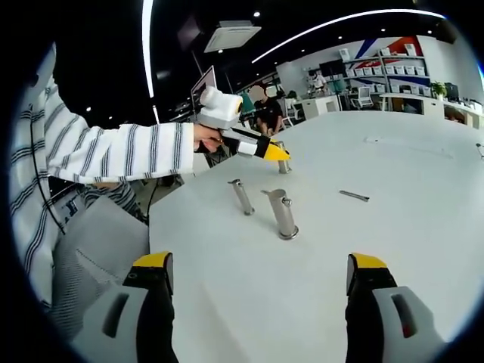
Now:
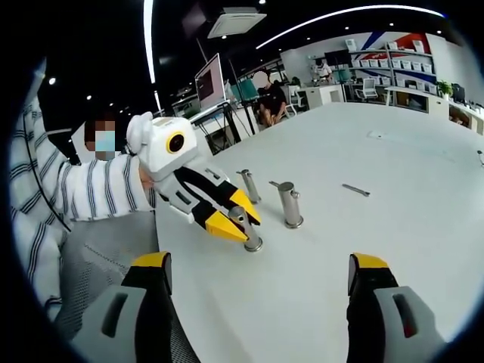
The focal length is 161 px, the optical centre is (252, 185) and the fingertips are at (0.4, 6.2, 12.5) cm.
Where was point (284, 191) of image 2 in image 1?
[276, 199]
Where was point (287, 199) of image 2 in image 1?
[279, 207]
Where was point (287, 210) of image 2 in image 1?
[281, 220]
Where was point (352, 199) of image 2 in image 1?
[350, 204]
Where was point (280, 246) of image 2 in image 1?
[275, 256]
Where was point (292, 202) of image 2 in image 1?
[285, 210]
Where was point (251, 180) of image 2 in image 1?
[243, 190]
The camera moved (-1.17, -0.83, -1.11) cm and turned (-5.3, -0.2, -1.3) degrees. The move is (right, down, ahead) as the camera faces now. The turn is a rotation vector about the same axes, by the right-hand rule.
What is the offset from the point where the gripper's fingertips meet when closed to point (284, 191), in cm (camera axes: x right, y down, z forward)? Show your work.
Match in image 1: (276, 199)
Lens distortion: small
Corrected for the turn = (276, 199) rotated by (5.3, 0.2, 1.3) degrees = (276, 185)
Shift in x = 276 - 284 = -8 px, too small to triangulate
Depth by eye ≈ 17.8 cm
Right of the camera = (x - centre x) * depth / focal length = (284 - 252) * 17.8 / 161 = 3.5 cm
Down from the camera = (y - centre y) * depth / focal length = (191 - 185) * 17.8 / 161 = 0.7 cm
From the fingertips = (right, down, depth) - fingertips = (3.5, 0.7, 17.8) - (0.4, 6.2, 12.5) = (3.1, -5.5, 5.3) cm
Between the fingers? no
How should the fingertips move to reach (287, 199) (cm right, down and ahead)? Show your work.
Match in image 1: (279, 207)
Lens distortion: small
Corrected for the turn = (279, 207) rotated by (5.3, 0.2, 1.3) degrees = (279, 193)
Shift in x = 279 - 287 = -8 px, too small to triangulate
Depth by eye ≈ 18.4 cm
Right of the camera = (x - centre x) * depth / focal length = (287 - 252) * 18.4 / 161 = 4.0 cm
Down from the camera = (y - centre y) * depth / focal length = (199 - 185) * 18.4 / 161 = 1.6 cm
From the fingertips = (right, down, depth) - fingertips = (4.0, 1.6, 18.4) - (0.4, 6.2, 12.5) = (3.6, -4.6, 5.9) cm
Between the fingers? no
